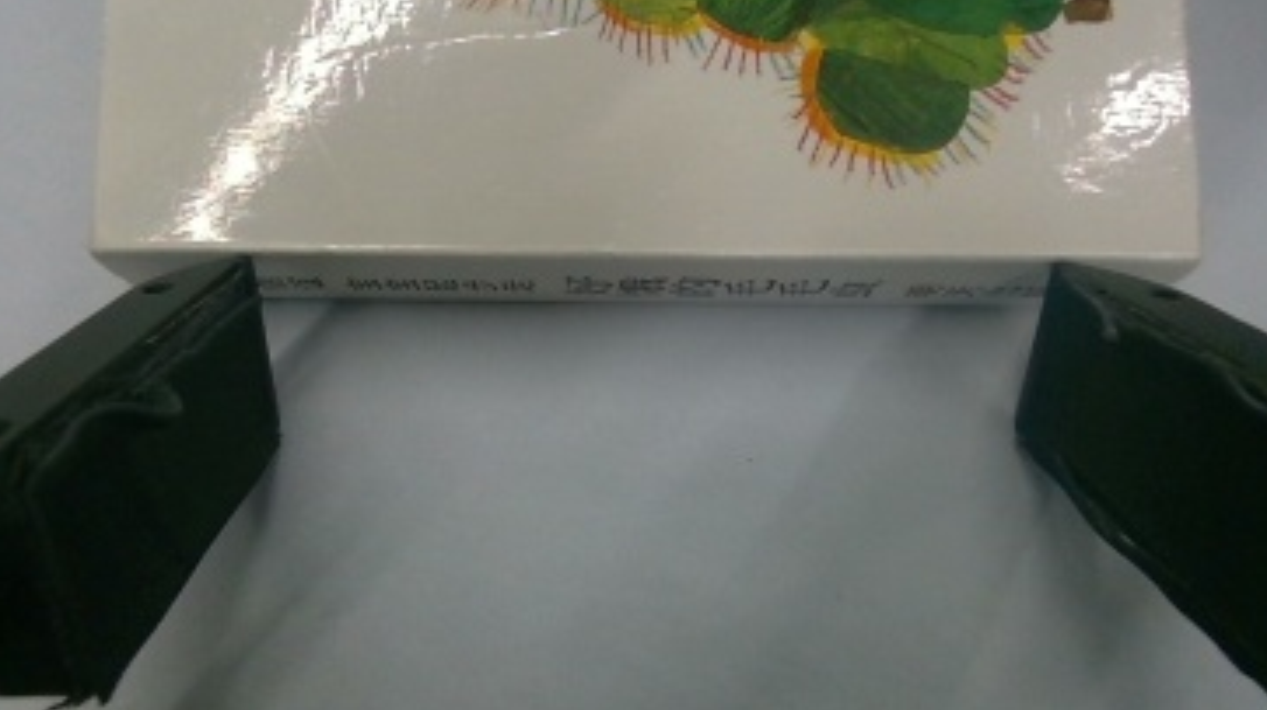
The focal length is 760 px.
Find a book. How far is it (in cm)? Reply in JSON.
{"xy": [645, 141], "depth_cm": 9.1}
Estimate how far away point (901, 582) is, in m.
0.092
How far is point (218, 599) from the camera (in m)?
0.091
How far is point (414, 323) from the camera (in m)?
0.103
